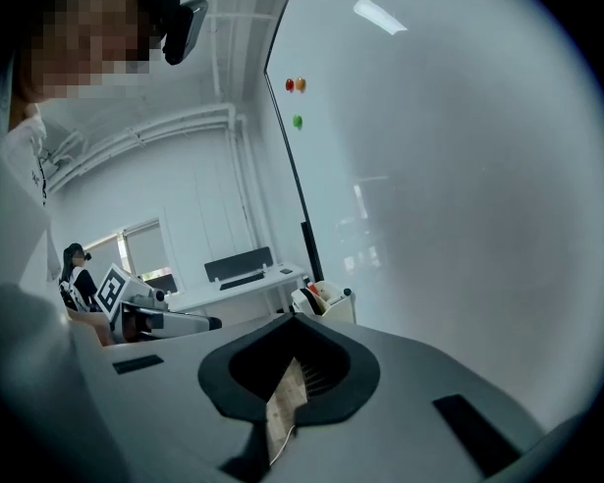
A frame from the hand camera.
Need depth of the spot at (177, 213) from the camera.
1.52 meters.
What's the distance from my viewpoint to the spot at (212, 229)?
1.70 meters.
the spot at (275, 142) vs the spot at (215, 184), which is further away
The spot at (215, 184).
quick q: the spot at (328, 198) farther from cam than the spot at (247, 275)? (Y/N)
N.
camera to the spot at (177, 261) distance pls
1.51 meters.
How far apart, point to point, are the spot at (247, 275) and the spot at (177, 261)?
0.95 meters.
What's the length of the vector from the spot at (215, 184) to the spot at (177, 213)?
0.63 meters.
